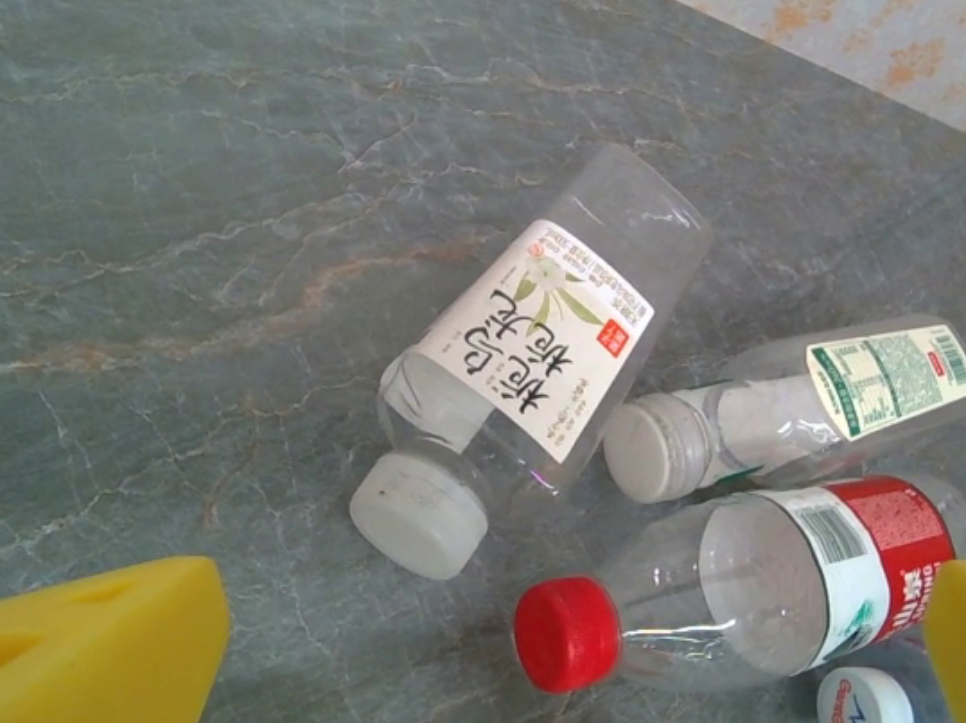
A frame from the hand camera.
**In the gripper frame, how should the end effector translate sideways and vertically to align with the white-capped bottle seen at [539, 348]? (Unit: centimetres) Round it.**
Left 1 cm, down 4 cm.

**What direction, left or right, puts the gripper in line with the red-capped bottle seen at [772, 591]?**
Right.

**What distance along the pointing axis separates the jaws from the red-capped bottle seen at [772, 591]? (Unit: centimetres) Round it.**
Roughly 11 cm.

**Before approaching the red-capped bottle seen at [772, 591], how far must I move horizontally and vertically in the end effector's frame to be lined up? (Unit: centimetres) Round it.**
Right 7 cm, down 11 cm.

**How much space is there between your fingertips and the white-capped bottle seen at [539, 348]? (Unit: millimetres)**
Roughly 147 mm.

